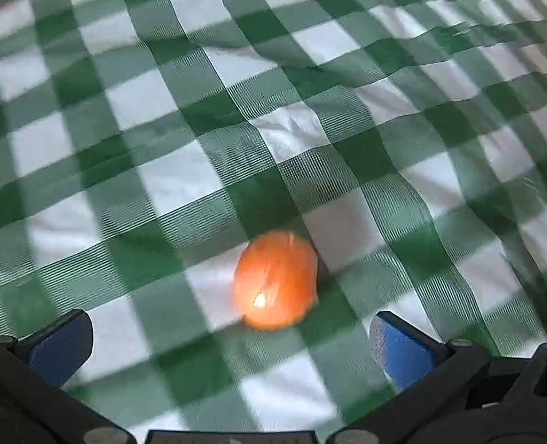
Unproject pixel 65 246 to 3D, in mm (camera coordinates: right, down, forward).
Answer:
(-98, 12, 186)

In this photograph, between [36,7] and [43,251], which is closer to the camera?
[43,251]

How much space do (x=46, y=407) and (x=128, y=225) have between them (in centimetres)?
13.6

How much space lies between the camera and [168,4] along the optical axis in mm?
249

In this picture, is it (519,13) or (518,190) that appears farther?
(519,13)

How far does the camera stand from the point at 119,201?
0.197 metres

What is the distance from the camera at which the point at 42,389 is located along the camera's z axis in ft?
0.227

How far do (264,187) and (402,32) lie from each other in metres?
0.157

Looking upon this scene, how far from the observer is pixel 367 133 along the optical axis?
0.225m

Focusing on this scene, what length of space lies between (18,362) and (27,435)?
29 mm

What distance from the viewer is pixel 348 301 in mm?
194

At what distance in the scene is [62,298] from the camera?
0.583 feet

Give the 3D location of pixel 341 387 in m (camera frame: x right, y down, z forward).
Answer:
(0.031, 0.074, 0.179)

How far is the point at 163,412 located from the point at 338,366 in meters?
0.079

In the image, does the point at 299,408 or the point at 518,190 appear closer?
the point at 299,408

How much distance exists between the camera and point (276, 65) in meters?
0.238

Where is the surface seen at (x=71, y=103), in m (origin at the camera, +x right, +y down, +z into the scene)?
(-0.114, -0.068, 0.217)

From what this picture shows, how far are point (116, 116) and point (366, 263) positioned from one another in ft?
0.500

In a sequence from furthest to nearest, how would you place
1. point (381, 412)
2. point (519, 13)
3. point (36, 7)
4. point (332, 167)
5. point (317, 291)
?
1. point (519, 13)
2. point (36, 7)
3. point (332, 167)
4. point (317, 291)
5. point (381, 412)

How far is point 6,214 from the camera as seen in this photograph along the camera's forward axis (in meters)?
0.188

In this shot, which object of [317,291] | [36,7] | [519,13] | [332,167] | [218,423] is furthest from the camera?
[519,13]

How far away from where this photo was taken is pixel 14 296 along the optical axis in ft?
0.570

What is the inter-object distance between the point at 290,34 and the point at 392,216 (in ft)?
0.432
